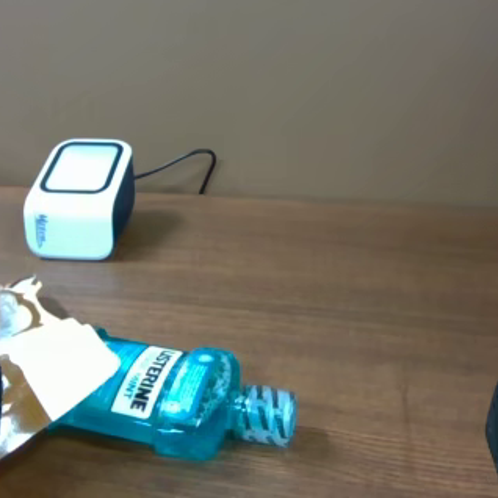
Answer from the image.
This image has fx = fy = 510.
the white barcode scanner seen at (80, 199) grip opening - 10.4 centimeters
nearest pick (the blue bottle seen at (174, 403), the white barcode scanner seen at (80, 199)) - the blue bottle
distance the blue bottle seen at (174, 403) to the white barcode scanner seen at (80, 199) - 26.6 centimeters
